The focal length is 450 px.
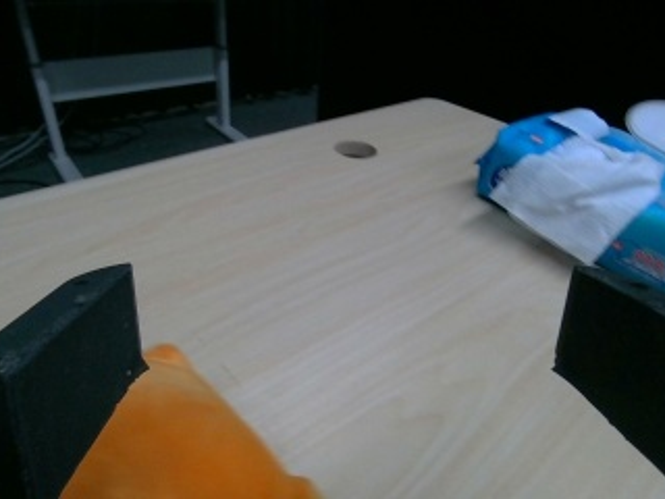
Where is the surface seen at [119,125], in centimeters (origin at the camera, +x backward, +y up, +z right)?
(-212.9, 60.1, -103.5)

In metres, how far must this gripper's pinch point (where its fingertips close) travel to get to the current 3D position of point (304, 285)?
0.214

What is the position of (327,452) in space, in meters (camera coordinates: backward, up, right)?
(-0.226, -0.102, -0.003)

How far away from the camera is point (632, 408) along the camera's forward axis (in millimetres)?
80

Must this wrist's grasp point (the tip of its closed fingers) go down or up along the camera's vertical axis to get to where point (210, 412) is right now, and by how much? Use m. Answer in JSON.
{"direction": "down", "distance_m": 0.075}

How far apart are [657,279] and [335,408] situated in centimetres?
26.5

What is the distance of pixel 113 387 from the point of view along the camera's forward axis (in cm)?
7.8

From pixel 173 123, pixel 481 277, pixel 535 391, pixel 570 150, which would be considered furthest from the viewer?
pixel 173 123

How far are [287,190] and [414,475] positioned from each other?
282 mm

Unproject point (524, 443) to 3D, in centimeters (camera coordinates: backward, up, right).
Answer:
(-24.2, -10.2, 10.1)

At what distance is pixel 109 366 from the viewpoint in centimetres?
7.7

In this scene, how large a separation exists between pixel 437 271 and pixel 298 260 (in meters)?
0.108

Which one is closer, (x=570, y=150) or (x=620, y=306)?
(x=620, y=306)

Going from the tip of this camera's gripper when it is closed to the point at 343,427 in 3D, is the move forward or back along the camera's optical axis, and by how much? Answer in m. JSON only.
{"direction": "forward", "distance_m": 0.124}

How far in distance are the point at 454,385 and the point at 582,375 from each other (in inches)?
7.35

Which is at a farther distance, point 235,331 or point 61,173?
point 61,173

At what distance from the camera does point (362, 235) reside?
38.2 cm

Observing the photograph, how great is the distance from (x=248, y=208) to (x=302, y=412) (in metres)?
0.209

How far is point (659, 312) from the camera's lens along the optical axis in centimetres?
7.5

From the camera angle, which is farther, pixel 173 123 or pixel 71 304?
pixel 173 123

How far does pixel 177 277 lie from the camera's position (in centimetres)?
31.9

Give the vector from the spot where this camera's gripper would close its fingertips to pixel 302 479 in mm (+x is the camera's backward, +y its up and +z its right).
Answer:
(-98, -101, -18)

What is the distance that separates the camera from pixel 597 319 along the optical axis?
0.284 feet

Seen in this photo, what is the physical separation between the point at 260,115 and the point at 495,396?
2.328m

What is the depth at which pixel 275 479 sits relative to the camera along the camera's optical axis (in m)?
0.207

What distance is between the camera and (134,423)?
21.1 cm

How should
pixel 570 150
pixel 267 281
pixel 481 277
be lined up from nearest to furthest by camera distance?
pixel 267 281, pixel 481 277, pixel 570 150
